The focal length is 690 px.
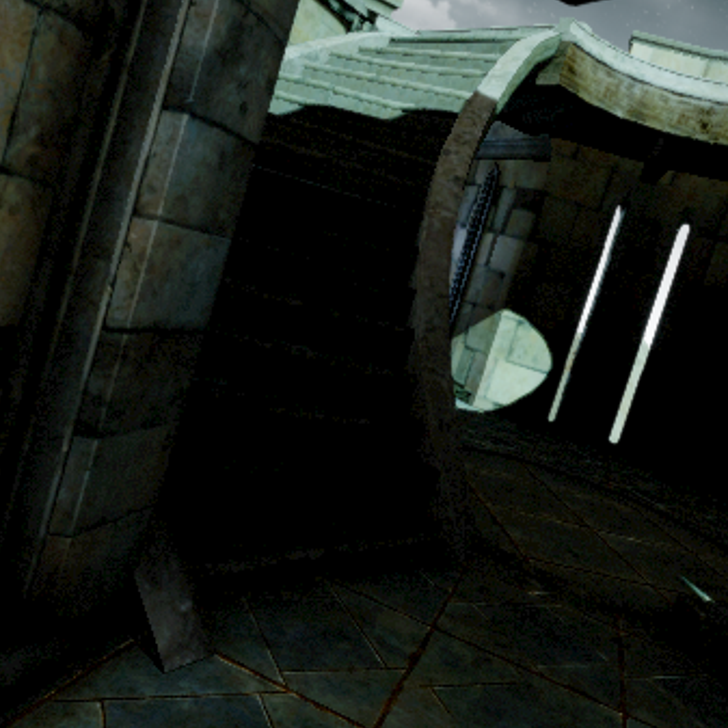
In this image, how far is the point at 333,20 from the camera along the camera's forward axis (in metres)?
7.96

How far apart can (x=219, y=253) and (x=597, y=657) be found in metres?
2.84

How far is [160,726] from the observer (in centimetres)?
234

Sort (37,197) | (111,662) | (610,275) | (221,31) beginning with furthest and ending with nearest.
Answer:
(610,275) > (111,662) > (221,31) > (37,197)

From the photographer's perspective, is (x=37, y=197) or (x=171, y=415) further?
(x=171, y=415)

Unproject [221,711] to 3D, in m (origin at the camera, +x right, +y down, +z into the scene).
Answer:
(-0.48, 1.19, 2.48)

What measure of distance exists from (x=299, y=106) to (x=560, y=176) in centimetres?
499

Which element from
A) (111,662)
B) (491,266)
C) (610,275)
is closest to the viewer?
(111,662)

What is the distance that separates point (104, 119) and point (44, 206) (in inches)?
12.6

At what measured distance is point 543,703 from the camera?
3.10 m

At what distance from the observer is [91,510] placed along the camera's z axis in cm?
238

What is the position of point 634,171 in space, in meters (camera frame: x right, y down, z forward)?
(3.94, -2.81, 9.71)

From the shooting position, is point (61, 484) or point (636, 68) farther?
point (636, 68)

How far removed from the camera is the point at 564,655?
358cm

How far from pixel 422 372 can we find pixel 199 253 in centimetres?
262

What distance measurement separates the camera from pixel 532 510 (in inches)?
234

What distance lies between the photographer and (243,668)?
9.01 feet

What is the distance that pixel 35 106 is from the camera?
1.86 metres

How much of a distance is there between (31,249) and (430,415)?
3.10m

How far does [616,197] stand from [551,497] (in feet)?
17.2

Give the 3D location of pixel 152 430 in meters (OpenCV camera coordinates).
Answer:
(-0.76, 0.23, 2.55)

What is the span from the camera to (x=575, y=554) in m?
5.17

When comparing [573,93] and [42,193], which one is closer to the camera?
[42,193]
